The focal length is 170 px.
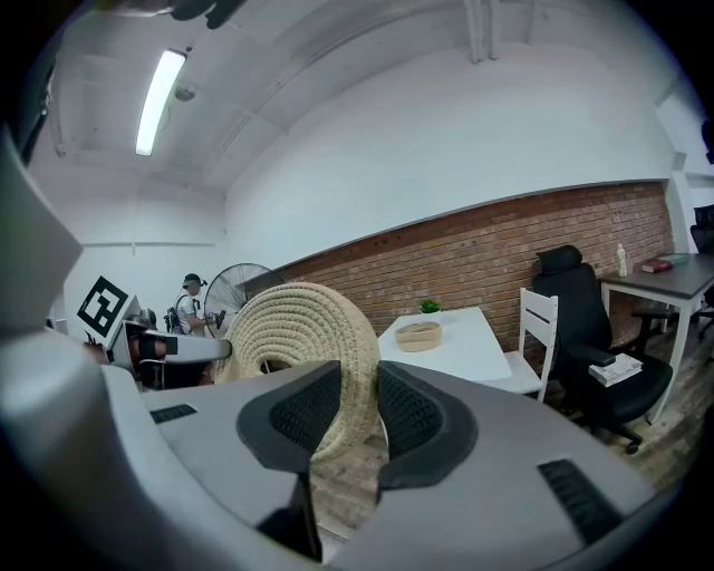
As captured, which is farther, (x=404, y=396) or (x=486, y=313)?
(x=486, y=313)

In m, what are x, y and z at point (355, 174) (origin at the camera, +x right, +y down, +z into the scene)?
(-0.017, -0.895, 1.263)

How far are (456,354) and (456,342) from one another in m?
0.099

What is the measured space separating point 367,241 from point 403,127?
0.985m

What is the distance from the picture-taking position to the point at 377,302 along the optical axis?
142.9 cm

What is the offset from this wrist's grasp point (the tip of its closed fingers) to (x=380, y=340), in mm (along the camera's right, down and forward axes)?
(142, 279, 821)

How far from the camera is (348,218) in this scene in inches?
52.47

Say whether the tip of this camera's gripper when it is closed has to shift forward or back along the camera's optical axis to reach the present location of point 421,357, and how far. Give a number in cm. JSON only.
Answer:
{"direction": "forward", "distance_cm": 53.1}

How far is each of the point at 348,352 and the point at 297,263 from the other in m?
1.875

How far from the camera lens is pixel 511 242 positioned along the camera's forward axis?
2.982ft

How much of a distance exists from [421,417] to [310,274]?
1787 mm

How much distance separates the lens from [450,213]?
101.2 cm

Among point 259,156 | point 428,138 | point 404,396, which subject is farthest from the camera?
point 259,156

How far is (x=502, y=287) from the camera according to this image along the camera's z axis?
3.174 ft

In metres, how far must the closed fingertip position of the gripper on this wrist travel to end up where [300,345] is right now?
0.050

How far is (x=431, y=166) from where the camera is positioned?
0.990 m

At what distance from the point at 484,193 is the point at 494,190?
7.3cm

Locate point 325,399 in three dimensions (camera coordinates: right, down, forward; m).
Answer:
(-0.019, 0.070, 0.088)

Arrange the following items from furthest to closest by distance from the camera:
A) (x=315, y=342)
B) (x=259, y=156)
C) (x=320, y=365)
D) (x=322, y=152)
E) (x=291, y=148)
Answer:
(x=259, y=156) → (x=291, y=148) → (x=322, y=152) → (x=315, y=342) → (x=320, y=365)

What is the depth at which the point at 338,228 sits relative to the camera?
1.387 metres

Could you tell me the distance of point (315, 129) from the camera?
140.7cm

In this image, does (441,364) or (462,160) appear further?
(462,160)

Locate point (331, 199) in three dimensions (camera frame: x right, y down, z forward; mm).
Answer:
(-223, -733, 1389)

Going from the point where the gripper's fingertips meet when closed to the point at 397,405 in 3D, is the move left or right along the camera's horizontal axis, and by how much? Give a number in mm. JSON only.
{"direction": "right", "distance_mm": 30}

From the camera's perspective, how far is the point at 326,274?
1.662 metres

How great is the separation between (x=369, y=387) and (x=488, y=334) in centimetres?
79.9

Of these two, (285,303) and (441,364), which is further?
(441,364)
